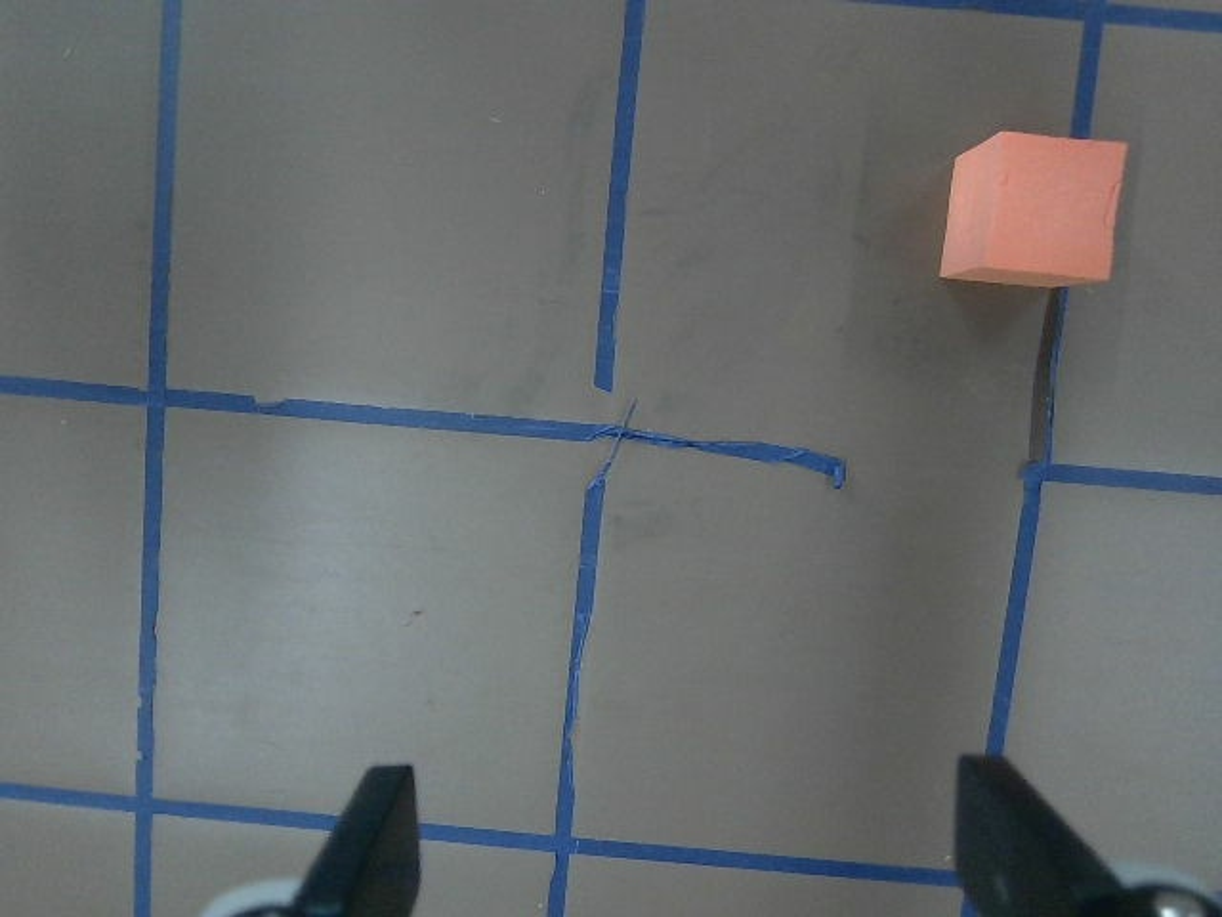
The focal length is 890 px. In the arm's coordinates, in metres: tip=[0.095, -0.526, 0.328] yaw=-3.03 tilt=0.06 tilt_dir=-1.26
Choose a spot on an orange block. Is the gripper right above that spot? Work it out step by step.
Orange block: at (1033, 199)
Going straight down, the gripper lands at: (649, 537)
Offset right in the picture: about 0.180 m
Offset up in the picture: about 0.162 m
Picture right, in the arm's axes = (cos(yaw), sin(yaw)) = (cos(-3.03), sin(-3.03)) = (-0.994, -0.111)
Picture up, in the arm's axes = (-sin(yaw), cos(yaw)) = (0.111, -0.994)
Move = offset right * picture right + offset up * picture up = 0.180 * (-0.994, -0.111) + 0.162 * (0.111, -0.994) = (-0.161, -0.181) m
New position = tip + move = (0.095, -0.526) + (-0.161, -0.181) = (-0.066, -0.707) m
Distance to move = sqrt((-0.161)^2 + (-0.181)^2) = 0.242 m
Lined up (within 0.02 m)? 0.242 >= 0.02, so no
